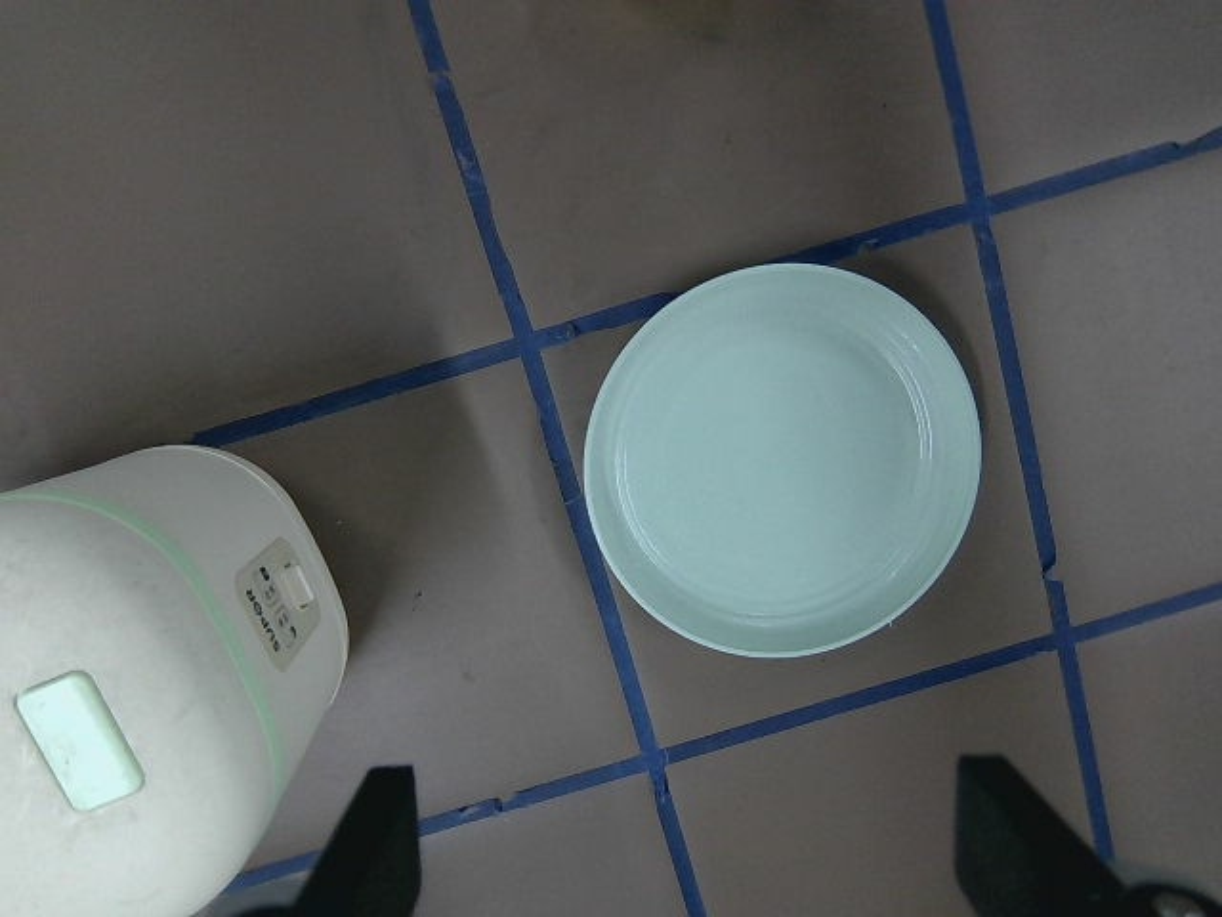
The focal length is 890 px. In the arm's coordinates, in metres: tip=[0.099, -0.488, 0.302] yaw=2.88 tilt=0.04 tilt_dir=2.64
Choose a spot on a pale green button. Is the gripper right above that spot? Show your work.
Pale green button: pixel (69, 721)
Spot straight below the gripper: (617, 503)
Error right in the image ≈ -0.182 m
Error up in the image ≈ -0.036 m
Image right, in the arm's axes = (cos(yaw), sin(yaw)) = (cos(2.88), sin(2.88)) = (-0.966, 0.259)
Image up, in the arm's axes = (-sin(yaw), cos(yaw)) = (-0.259, -0.966)
Move = error right * image right + error up * image up = -0.182 * (-0.966, 0.259) + (-0.036) * (-0.259, -0.966) = (0.185, -0.012) m
New position = tip + move = (0.099, -0.488) + (0.185, -0.012) = (0.284, -0.500) m
Distance to move = sqrt(0.185^2 + (-0.012)^2) = 0.185 m
Lined up (within 0.02 m)? 0.185 >= 0.02, so no
